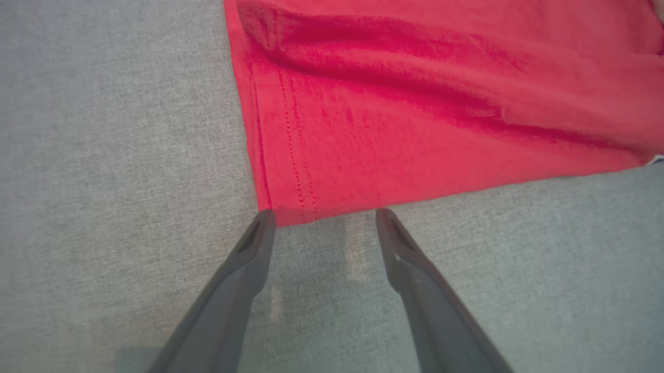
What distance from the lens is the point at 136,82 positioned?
0.413ft

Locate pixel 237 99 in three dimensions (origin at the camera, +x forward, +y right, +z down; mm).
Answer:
(130, -47, -42)

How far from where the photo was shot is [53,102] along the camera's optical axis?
0.12 metres

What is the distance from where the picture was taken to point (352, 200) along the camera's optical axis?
0.12 meters

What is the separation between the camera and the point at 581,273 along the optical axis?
14.3 centimetres

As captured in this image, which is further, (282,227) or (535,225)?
(535,225)

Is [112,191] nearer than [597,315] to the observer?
Yes

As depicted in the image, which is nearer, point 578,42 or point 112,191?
point 112,191

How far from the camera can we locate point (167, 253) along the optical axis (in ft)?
0.37

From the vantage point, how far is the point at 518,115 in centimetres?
13.4

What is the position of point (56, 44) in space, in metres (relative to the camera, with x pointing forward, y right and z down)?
(0.127, -0.147, -0.074)

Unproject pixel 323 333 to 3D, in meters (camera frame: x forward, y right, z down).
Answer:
(0.117, -0.004, 0.069)

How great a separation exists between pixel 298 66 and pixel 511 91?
0.366 feet

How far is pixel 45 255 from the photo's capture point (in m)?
0.10

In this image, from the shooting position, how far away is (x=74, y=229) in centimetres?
10.9

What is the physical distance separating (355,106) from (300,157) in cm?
3.8

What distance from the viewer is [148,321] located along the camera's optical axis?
107mm

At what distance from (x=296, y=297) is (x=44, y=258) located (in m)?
0.11

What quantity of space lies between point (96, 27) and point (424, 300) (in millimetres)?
202

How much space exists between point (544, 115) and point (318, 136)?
0.12 meters

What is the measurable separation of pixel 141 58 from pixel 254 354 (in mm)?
155
